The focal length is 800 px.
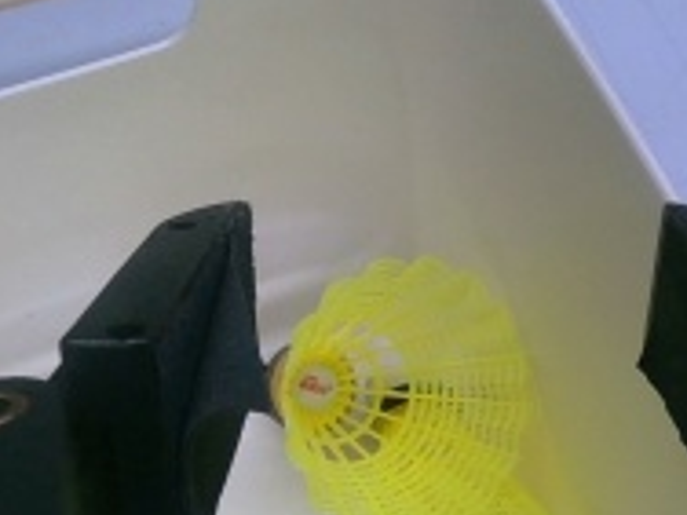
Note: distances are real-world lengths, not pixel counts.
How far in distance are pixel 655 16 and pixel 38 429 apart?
0.303 m

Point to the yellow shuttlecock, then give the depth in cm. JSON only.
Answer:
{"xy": [418, 440], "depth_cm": 20.7}

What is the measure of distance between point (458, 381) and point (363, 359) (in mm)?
27

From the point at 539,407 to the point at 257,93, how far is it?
0.112 metres

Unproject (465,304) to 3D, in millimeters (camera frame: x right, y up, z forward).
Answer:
(33, -13, 208)

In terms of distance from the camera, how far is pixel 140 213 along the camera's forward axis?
248mm

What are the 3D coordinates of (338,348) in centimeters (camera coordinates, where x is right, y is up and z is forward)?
(-0.1, -2.5, 21.5)

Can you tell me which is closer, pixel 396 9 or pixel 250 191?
pixel 396 9

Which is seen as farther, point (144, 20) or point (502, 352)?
point (144, 20)

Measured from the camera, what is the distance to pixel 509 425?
201 mm

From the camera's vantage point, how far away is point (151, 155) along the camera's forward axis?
229 mm

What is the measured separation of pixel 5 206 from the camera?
0.739 feet

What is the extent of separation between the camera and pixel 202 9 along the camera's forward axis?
0.191 meters

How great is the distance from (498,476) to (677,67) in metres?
0.188

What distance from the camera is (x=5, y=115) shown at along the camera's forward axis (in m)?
0.199

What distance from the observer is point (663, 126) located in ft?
0.957

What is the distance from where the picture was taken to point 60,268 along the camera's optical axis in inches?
9.98
